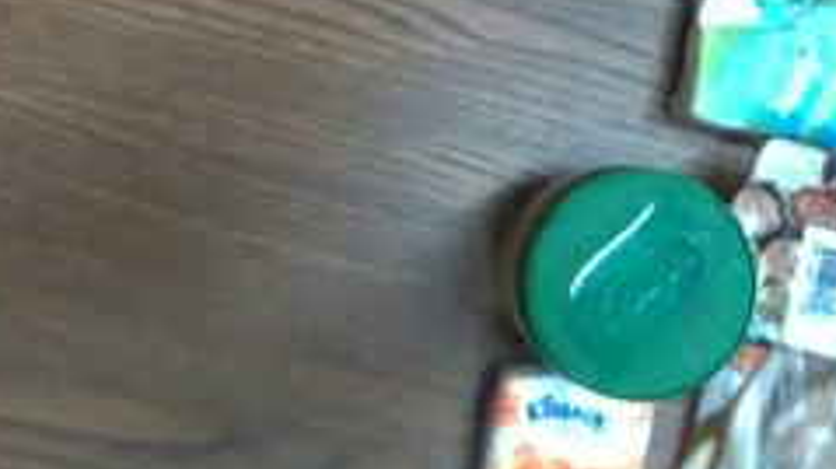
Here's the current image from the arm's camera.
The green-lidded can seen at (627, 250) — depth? 31.1 cm
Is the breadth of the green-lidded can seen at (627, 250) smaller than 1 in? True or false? false
